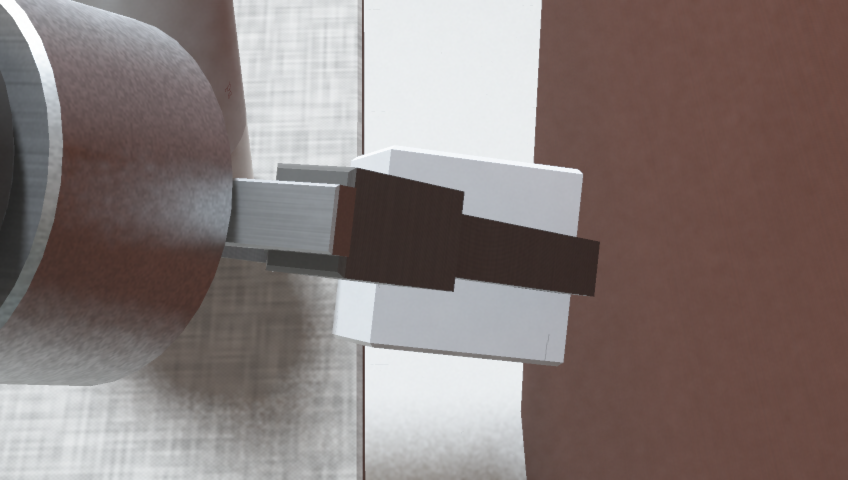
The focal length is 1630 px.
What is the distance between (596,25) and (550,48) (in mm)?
251

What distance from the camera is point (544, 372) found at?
1.167 meters

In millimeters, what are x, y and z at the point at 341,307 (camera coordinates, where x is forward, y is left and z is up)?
(431, 22, -18)

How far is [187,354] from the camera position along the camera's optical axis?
1.929ft

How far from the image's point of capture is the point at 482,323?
0.399 m

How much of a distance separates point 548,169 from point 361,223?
12.1 centimetres

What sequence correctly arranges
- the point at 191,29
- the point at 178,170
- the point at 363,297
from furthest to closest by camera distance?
1. the point at 191,29
2. the point at 363,297
3. the point at 178,170

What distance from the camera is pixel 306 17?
0.722 metres

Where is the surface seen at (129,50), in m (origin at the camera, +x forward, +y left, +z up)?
(0.284, 0.051, 0.033)

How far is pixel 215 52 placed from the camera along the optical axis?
0.567 metres

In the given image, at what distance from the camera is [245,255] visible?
0.411 meters

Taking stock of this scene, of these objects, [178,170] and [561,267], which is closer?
[178,170]

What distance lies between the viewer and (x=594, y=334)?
0.846m

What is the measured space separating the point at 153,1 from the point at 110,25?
0.820 feet

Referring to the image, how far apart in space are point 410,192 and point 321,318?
0.984ft

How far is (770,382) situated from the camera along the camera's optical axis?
0.435m

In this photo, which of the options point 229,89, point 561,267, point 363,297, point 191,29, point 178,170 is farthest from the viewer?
point 229,89

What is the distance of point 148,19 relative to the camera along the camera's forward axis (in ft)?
1.757

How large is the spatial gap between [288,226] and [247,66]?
42.2 cm

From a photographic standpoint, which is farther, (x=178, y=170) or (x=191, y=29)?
(x=191, y=29)

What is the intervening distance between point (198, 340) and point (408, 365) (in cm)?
88.3

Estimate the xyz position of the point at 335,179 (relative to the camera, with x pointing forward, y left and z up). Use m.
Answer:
(0.290, 0.016, 0.011)
